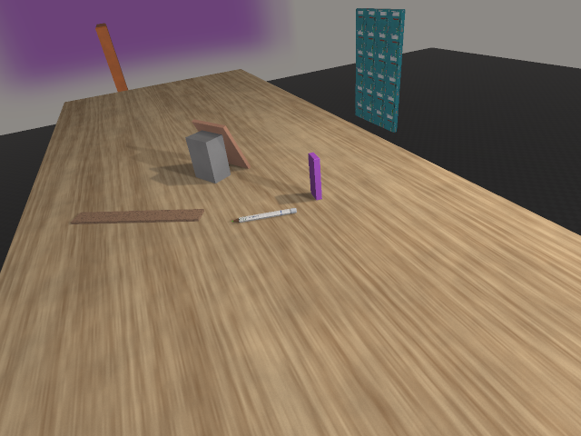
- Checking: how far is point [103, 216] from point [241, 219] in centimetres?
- 21.2 cm
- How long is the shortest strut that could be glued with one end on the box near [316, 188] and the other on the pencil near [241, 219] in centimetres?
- 3.7 cm
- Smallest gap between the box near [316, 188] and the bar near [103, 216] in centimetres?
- 15.6 cm
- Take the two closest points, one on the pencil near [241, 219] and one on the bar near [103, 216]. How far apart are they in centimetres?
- 4.9 cm
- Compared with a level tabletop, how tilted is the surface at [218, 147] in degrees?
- 90 deg
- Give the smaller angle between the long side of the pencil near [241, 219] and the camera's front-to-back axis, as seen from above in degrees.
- 84 deg
